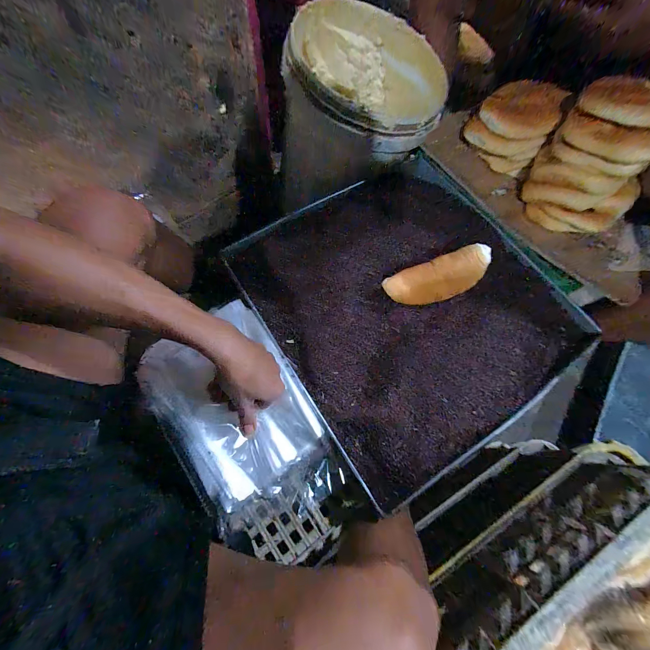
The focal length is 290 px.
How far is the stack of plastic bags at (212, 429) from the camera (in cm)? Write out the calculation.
Endpoints: (213, 310), (319, 501)
Physical size: about 29.7 cm
Apparent size = sqrt((319 - 213)^2 + (501 - 310)^2) = 218 px
Distance from the camera = focal length * physical size / apparent size = 290 * 29.7 / 218 = 39.5 cm
